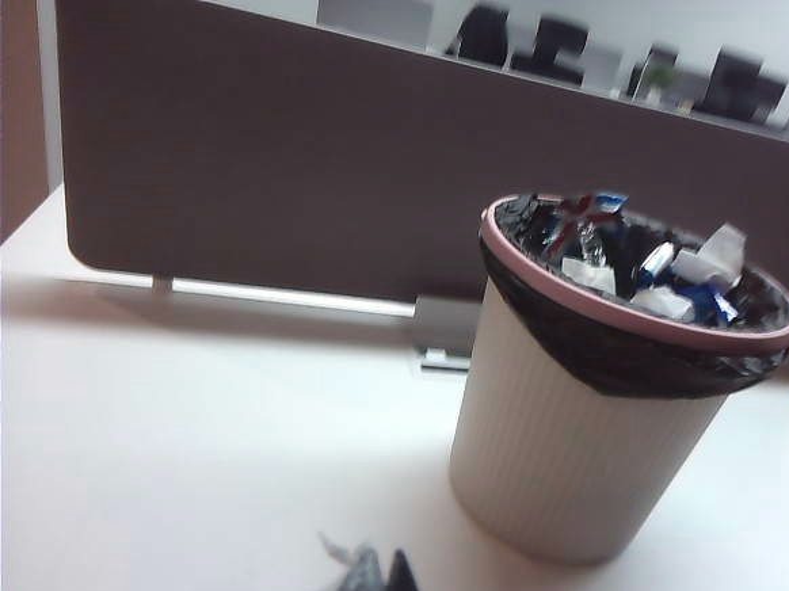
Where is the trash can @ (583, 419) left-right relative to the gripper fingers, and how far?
Right 10.7 centimetres
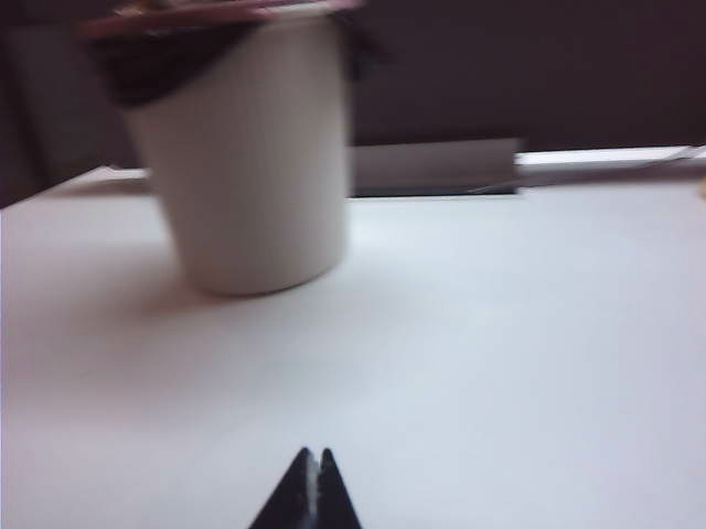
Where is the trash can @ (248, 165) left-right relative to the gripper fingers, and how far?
Left 9.4 centimetres
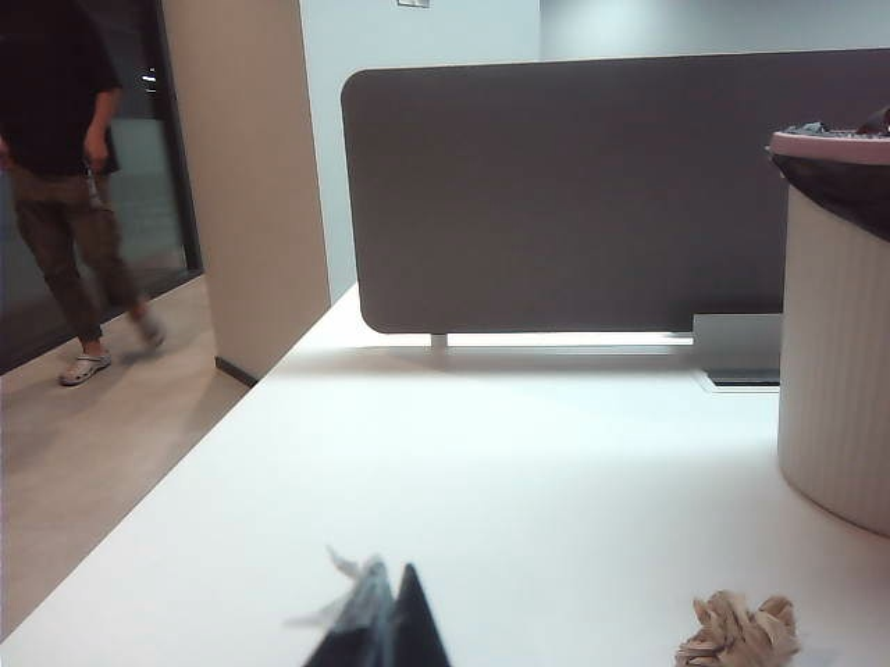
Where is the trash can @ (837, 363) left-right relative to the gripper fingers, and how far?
Right 26.2 centimetres
